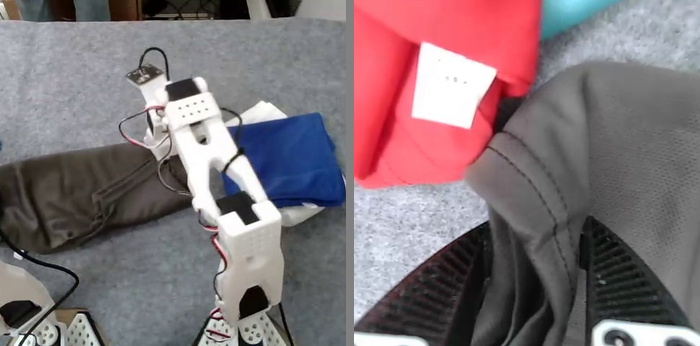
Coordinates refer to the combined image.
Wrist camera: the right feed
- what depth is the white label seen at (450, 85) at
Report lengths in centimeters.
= 8.3
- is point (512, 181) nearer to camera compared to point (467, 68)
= No.
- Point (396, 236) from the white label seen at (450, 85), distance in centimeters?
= 8.5
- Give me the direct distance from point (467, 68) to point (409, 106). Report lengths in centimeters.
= 3.2
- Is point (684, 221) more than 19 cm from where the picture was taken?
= No.
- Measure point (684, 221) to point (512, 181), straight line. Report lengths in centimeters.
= 6.5
